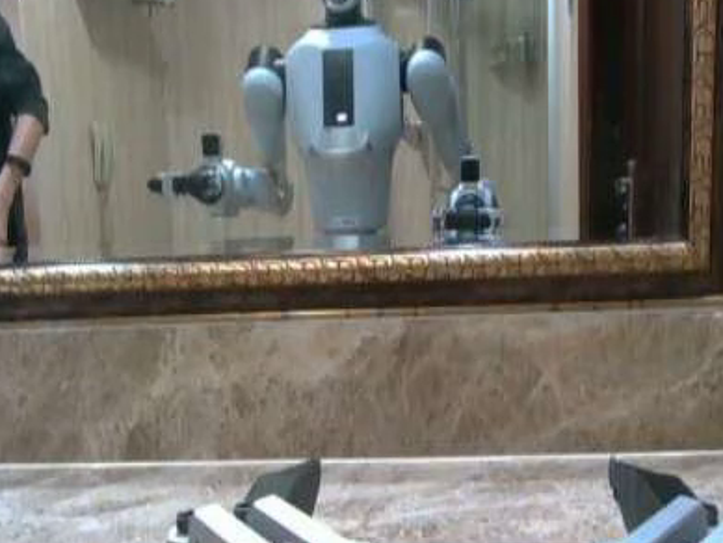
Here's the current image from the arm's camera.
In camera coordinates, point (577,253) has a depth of 61 cm.
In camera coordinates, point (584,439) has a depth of 65 cm.
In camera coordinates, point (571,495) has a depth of 58 cm.
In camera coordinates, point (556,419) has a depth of 65 cm.
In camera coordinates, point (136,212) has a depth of 60 cm.
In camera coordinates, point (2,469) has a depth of 76 cm.
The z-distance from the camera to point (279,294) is 69 cm.
